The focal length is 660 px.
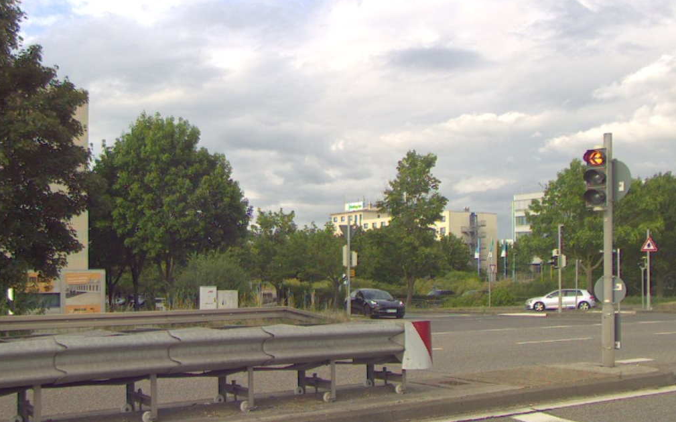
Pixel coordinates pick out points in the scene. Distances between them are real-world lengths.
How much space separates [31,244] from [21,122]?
15.0 ft

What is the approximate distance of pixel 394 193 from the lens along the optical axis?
59.5 meters

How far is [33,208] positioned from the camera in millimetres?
17036

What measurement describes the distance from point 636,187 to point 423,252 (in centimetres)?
1586

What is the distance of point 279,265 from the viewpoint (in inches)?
2794

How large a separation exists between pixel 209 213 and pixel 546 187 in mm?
27876

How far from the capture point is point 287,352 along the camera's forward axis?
625cm

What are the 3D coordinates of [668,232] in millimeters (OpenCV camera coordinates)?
(25200, 1786, 56638)

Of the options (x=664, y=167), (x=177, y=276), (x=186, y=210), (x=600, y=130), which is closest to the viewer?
(x=600, y=130)

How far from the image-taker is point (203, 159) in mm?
41813

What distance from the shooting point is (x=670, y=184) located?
59532mm

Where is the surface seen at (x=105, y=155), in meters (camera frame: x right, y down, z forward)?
(-15.25, -3.54, 41.73)

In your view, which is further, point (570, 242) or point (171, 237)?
point (570, 242)

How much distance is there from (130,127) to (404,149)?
26.5 m

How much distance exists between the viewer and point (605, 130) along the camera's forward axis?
10.5 meters

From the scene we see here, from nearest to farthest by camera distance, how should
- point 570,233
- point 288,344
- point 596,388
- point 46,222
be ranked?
point 288,344
point 596,388
point 46,222
point 570,233

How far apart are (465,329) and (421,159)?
4082 centimetres

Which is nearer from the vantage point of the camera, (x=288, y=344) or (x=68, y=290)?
(x=288, y=344)

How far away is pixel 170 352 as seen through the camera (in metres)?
5.49

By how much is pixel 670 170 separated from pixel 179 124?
50.6m

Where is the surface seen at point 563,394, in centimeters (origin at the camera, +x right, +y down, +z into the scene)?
(255, 204, 805)

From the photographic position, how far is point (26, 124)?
1441cm

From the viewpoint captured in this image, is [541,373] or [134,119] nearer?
[541,373]
